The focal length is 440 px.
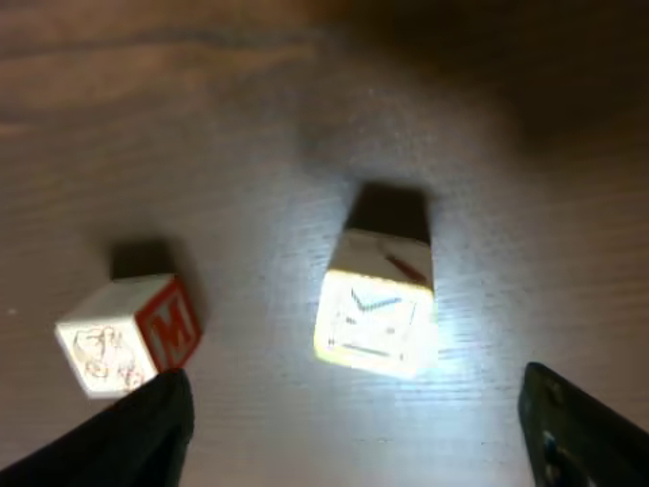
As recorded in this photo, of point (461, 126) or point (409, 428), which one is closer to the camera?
point (461, 126)

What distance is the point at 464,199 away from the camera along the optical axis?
0.134 m

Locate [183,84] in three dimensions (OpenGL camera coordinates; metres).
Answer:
(-0.044, 0.049, -0.138)

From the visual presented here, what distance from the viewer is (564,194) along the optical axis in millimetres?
127

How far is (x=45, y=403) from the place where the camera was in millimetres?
209

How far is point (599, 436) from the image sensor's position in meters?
0.063

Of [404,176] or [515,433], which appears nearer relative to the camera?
[404,176]

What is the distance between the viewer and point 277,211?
5.84 inches

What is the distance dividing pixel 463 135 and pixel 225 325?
0.362 feet

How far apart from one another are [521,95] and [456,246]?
0.049 meters

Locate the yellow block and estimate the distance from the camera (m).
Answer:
(377, 318), 0.121 m

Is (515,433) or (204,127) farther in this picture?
(515,433)

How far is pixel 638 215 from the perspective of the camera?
12.5 cm

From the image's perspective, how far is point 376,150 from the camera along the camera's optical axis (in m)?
0.134

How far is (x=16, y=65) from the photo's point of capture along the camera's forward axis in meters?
0.146

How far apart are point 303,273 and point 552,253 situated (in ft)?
0.270

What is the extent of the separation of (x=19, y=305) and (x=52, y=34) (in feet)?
0.362

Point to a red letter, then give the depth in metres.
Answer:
[175,328], 0.159 metres

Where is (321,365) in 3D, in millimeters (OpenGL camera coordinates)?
(-1, -47, -170)
